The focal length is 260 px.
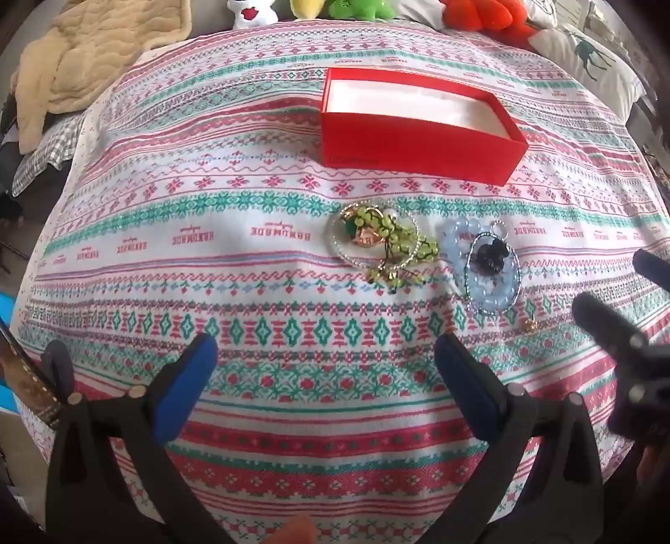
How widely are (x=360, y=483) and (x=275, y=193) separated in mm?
201

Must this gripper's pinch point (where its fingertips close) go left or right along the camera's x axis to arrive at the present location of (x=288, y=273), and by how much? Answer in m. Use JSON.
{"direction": "left", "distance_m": 0.023}

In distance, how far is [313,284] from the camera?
6.29 inches

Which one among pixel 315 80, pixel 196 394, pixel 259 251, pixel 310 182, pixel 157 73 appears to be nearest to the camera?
pixel 196 394

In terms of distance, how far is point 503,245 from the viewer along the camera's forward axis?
160mm

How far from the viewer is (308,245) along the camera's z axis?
174mm

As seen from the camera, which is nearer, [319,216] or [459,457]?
[459,457]

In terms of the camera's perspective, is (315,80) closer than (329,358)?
No

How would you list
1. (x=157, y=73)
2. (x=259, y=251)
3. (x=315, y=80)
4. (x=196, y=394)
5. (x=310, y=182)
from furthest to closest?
(x=157, y=73)
(x=315, y=80)
(x=310, y=182)
(x=259, y=251)
(x=196, y=394)

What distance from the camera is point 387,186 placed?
0.654 ft

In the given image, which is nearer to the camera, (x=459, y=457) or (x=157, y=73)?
(x=459, y=457)

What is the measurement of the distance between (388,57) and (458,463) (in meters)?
0.472

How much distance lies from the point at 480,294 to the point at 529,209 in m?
0.115

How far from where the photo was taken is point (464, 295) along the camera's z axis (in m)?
0.153

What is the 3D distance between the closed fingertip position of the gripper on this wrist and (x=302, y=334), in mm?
20

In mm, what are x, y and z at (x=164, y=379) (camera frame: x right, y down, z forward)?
(-55, 40, 70)

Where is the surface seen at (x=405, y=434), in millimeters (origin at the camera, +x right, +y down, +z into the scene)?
(45, 94, 114)

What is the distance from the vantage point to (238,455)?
11.1 cm

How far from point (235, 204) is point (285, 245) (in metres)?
0.050

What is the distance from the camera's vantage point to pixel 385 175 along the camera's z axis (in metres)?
0.207

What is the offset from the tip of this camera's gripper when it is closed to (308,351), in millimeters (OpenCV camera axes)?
(-9, 15, 10)

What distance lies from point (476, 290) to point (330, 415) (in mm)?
125

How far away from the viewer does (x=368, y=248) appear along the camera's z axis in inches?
6.92

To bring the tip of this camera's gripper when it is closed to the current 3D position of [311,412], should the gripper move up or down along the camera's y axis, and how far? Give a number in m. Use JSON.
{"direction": "down", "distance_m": 0.045}

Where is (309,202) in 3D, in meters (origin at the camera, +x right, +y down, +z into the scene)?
(-0.011, -0.045, 0.185)

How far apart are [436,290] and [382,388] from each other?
72 millimetres

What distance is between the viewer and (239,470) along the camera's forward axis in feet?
0.348
